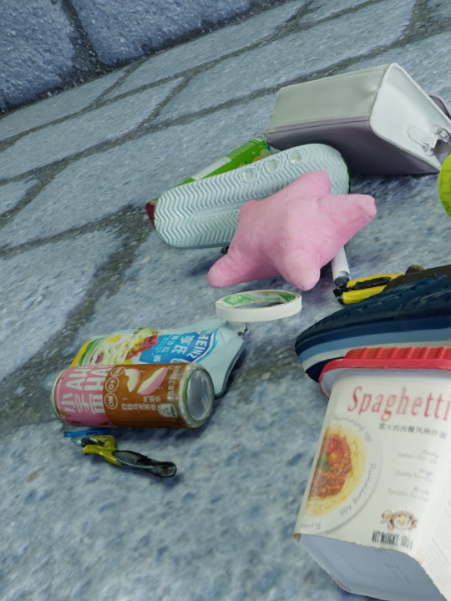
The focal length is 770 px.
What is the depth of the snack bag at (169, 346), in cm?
77.3
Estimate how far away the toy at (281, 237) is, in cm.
82.1
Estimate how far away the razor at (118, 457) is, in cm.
66.4
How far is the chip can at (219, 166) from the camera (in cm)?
108.8
